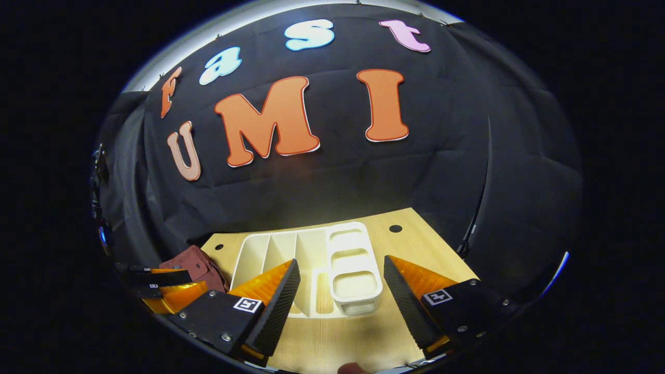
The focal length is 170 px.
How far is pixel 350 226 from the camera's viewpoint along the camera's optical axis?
0.41 metres

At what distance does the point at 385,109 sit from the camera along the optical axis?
1.529 ft

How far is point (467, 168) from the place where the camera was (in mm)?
572

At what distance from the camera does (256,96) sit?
430 millimetres

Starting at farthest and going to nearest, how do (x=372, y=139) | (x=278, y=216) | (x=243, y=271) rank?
(x=278, y=216) > (x=372, y=139) > (x=243, y=271)

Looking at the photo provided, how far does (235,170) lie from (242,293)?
1.992 ft

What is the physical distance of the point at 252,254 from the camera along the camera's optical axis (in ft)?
1.44

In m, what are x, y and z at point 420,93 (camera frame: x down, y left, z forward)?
(-0.387, -0.303, 0.433)

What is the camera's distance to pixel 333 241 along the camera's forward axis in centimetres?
39.1

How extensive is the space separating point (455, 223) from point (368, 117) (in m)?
0.77

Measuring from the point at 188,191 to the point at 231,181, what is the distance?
33.8cm

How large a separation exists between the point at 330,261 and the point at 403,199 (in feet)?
1.64

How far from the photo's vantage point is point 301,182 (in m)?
0.60

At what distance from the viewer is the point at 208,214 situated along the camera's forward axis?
70.2cm

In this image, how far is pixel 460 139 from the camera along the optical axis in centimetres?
51.0

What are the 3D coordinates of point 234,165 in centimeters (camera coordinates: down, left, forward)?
(-11.4, 37.5, 55.4)

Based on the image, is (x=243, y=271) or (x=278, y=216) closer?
(x=243, y=271)

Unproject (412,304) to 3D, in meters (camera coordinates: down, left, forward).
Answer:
(0.071, -0.045, 0.066)

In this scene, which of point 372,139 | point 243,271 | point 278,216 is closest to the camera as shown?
point 243,271

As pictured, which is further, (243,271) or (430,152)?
(430,152)

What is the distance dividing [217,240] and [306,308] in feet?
2.25

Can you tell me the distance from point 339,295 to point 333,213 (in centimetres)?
45.9

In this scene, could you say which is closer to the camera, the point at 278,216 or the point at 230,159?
the point at 230,159
